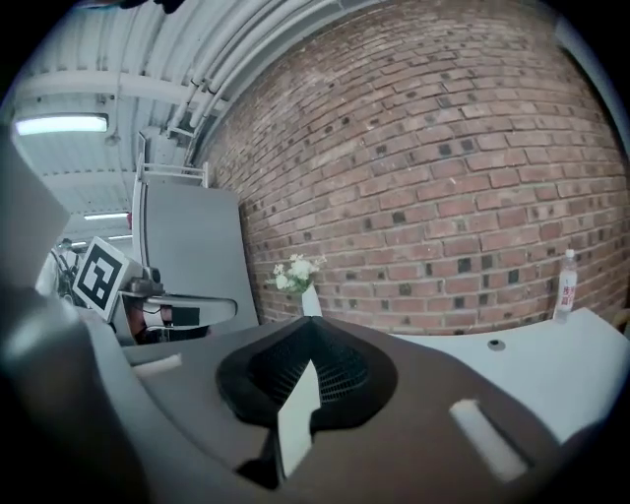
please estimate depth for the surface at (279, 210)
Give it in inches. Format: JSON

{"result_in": 28.7}

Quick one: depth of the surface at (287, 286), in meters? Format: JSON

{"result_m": 0.523}

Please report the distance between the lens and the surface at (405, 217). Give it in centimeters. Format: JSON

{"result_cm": 42.2}

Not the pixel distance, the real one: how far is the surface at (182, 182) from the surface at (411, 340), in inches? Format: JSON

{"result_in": 73.5}

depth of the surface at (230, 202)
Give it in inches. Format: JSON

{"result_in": 31.3}

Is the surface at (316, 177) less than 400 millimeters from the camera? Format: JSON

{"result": false}

